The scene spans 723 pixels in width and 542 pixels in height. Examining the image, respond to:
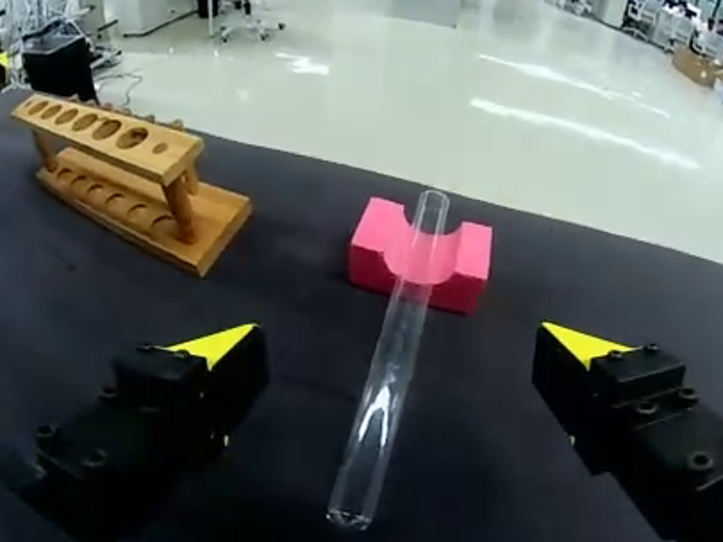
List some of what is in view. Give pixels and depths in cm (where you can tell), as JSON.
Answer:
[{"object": "pink block", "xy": [468, 266], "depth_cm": 20.4}, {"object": "wooden rack", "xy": [132, 184]}, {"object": "test tube", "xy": [393, 357], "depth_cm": 19.9}]

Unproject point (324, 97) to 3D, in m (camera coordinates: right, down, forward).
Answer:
(-0.235, -0.985, 1.997)

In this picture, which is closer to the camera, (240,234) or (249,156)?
(240,234)

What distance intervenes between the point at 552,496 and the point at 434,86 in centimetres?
244.9

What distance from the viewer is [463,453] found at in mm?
175

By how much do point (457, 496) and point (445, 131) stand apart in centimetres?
193.2

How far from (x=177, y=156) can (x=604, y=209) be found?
6.148 feet

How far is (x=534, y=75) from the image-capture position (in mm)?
2500

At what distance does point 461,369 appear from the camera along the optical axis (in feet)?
0.67

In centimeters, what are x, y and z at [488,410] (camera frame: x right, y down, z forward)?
(6.6, 8.0, 19.0)

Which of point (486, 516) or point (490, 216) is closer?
point (486, 516)

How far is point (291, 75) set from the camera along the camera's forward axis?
7.039 feet

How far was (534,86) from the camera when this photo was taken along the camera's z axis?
2.38m

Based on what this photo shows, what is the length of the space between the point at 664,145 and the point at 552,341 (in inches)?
122.60

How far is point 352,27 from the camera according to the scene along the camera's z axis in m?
2.83

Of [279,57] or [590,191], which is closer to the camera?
[590,191]

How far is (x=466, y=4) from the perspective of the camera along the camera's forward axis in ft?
11.40

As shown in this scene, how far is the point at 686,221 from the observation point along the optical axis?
1.53 metres
